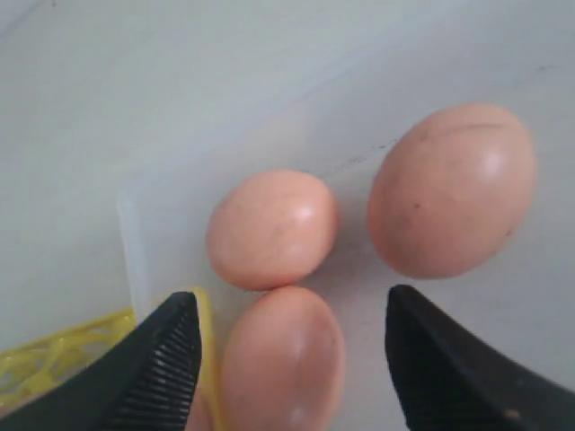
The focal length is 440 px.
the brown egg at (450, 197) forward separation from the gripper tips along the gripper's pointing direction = 10 millimeters.
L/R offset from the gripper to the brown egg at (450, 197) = Right 42 millimeters.
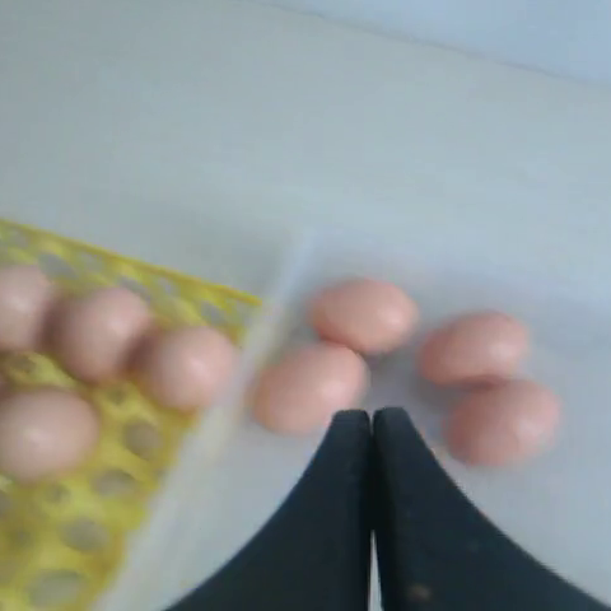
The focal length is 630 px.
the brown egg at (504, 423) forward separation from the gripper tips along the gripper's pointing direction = 153 millimeters.
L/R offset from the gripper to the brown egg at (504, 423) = Right 67 millimeters.
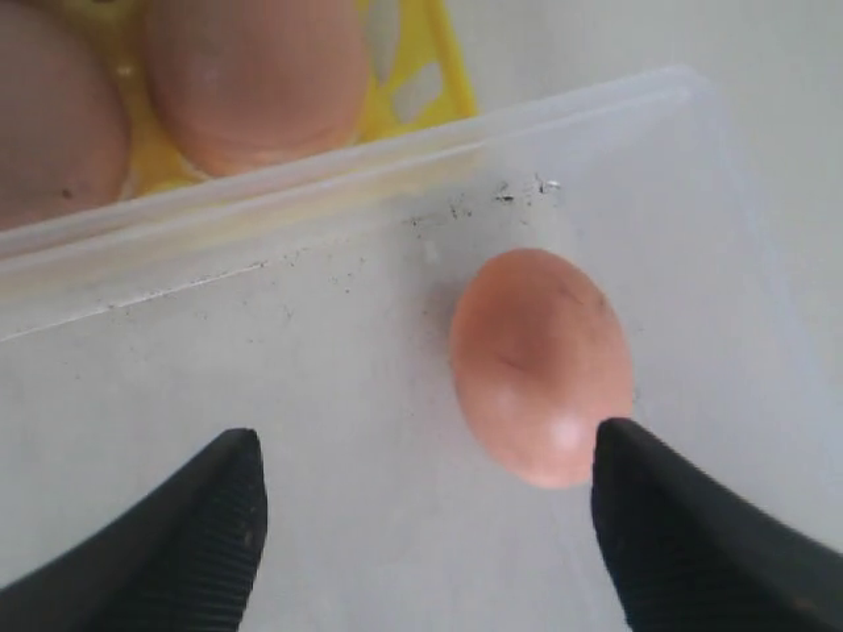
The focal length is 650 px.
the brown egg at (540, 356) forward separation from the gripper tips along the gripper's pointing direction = 30 millimeters.
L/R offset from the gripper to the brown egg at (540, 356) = Right 26 millimeters.
